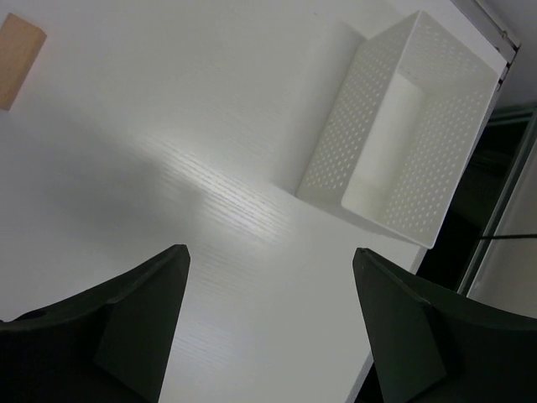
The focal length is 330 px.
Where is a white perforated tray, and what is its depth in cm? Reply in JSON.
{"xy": [388, 159], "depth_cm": 42.1}
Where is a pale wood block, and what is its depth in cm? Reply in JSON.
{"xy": [21, 38], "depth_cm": 26.8}
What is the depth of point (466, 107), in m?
0.37
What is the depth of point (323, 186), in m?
0.33
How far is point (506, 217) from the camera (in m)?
0.59
